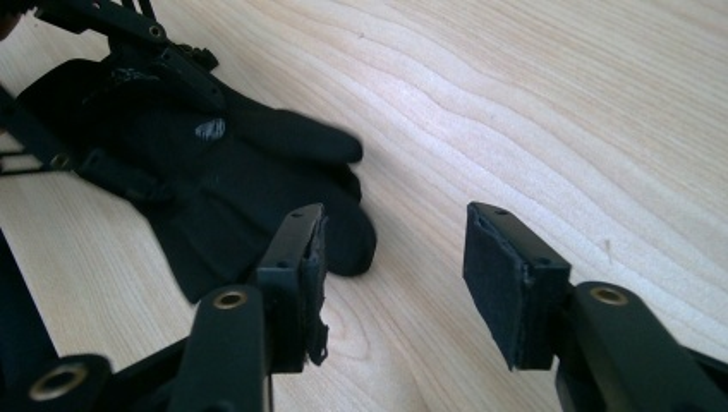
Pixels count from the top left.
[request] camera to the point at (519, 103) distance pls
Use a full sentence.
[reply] Measured from the camera, the point at (519, 103) is 18.2 cm away.
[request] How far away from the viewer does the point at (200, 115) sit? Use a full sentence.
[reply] From the viewpoint of this photo, the point at (200, 115) is 20.8 cm away.
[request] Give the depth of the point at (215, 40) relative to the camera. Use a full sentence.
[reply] The point at (215, 40) lies at roughly 24.0 cm from the camera.
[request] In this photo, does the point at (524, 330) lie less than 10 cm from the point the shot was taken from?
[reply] Yes.
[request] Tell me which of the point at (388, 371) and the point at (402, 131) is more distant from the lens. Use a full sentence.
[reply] Between the point at (388, 371) and the point at (402, 131), the more distant from the lens is the point at (402, 131).
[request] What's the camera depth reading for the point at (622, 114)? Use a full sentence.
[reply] The range from the camera to the point at (622, 114) is 16.9 cm.
